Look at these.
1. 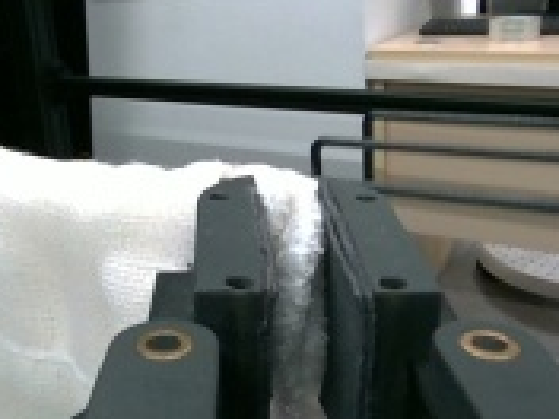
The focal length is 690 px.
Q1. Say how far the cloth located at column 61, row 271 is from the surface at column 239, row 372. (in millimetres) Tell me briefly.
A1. Best guess: 80 millimetres.

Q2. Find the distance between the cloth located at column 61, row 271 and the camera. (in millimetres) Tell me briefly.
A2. Roughly 145 millimetres.

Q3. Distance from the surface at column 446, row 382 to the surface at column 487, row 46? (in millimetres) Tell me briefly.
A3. 1468 millimetres or so.

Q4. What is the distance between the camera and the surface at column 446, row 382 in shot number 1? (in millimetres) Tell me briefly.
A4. Maybe 69 millimetres.

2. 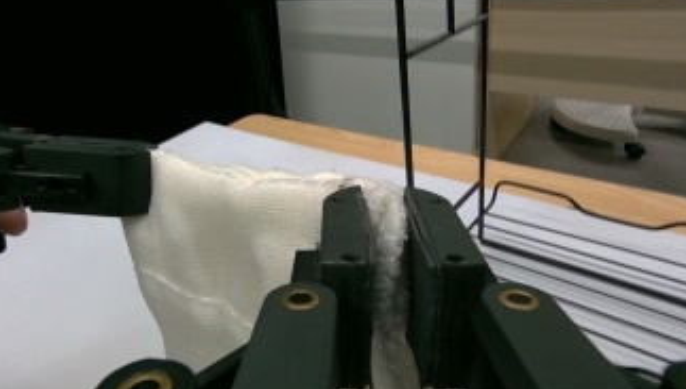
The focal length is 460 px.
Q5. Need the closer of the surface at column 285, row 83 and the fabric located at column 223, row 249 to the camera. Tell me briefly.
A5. It's the fabric located at column 223, row 249.

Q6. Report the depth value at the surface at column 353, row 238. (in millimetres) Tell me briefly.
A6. That's 81 millimetres.

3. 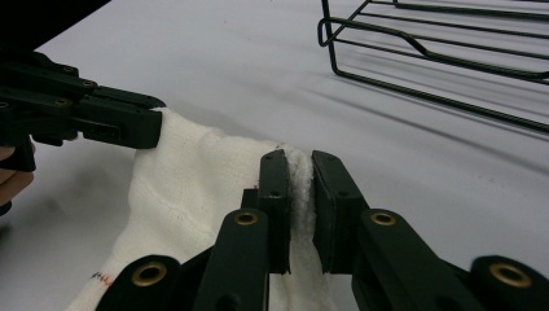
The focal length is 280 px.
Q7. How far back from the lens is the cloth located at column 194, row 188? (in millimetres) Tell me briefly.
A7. 140 millimetres from the camera.

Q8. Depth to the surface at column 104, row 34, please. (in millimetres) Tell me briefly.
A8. 428 millimetres, roughly.

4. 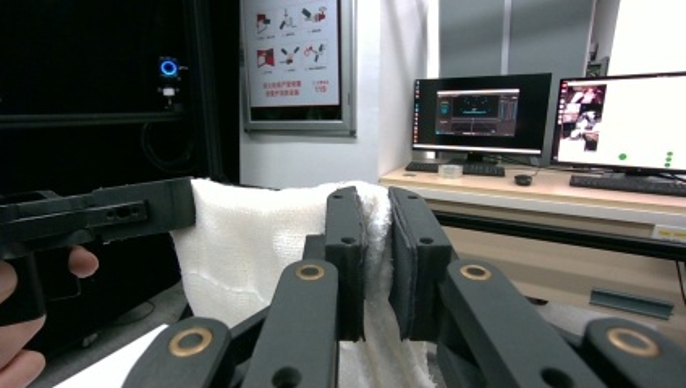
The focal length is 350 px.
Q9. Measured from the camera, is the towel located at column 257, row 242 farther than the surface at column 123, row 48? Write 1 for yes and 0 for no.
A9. 0

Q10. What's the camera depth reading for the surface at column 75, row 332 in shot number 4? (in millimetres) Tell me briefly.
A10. About 1474 millimetres.

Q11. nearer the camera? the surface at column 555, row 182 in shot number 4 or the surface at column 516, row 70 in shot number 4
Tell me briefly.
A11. The surface at column 555, row 182 in shot number 4 is the nearer one.

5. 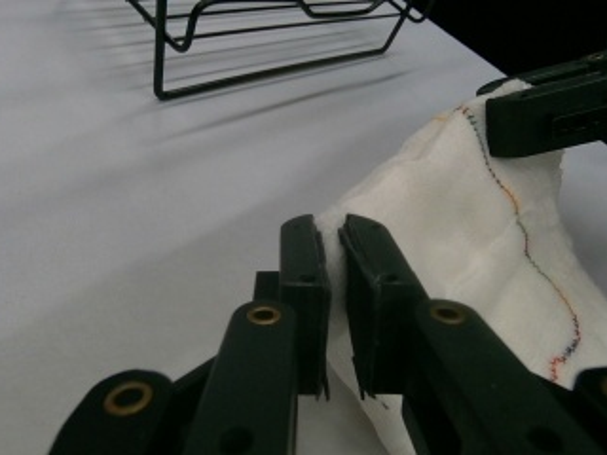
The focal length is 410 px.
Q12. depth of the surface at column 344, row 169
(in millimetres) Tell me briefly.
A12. Roughly 220 millimetres from the viewpoint.

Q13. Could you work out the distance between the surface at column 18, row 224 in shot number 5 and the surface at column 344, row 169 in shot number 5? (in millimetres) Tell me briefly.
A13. Around 149 millimetres.

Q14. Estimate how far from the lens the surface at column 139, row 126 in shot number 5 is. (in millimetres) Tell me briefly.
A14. Depth: 191 millimetres.

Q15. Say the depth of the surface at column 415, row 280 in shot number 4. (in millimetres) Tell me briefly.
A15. Approximately 79 millimetres.

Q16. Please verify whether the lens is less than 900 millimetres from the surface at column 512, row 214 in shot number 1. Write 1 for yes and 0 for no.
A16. 0

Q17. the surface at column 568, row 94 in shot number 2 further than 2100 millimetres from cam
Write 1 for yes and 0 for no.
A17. 0

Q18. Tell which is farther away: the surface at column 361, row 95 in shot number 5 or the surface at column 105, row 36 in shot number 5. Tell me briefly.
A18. The surface at column 361, row 95 in shot number 5 is further away.

